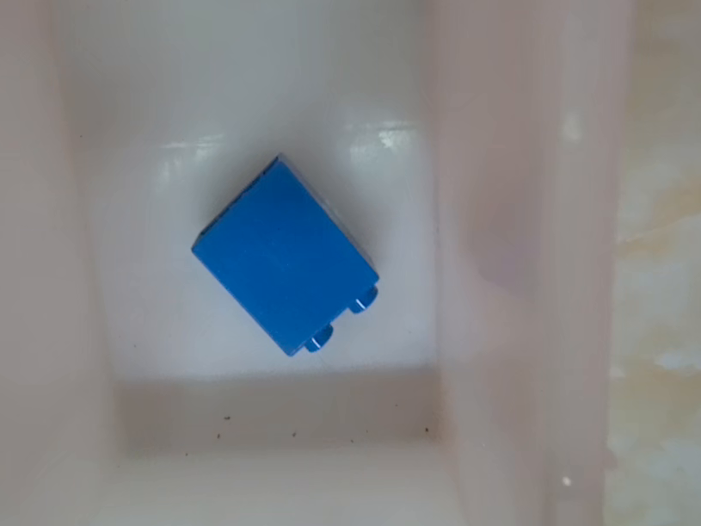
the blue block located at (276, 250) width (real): 3.9 cm
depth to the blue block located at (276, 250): 14.7 cm
